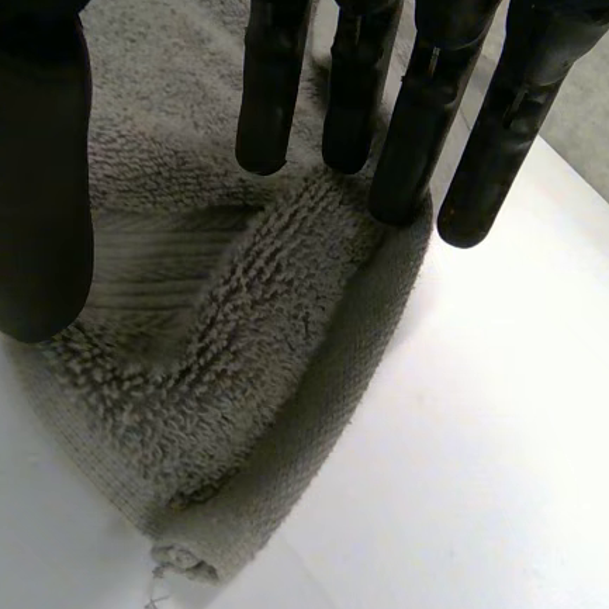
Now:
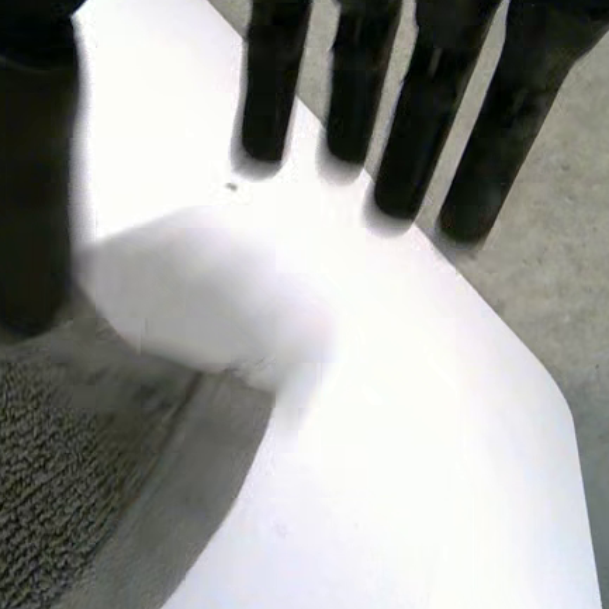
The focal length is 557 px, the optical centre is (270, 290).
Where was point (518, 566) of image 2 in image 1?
out of view
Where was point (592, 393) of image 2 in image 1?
out of view
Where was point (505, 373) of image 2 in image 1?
out of view
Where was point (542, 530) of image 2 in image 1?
out of view
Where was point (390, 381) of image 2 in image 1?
out of view
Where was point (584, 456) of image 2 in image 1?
out of view
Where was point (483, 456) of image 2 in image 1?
out of view
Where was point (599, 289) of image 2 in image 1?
out of view
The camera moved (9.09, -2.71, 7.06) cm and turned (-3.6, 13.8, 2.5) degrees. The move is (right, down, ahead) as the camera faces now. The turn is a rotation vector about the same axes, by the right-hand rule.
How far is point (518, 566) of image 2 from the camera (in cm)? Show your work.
In image 1: out of view, so can't triangulate
Estimated depth ≈ 29.7 cm
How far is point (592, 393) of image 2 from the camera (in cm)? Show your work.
In image 1: out of view, so can't triangulate
Estimated depth ≈ 51.5 cm
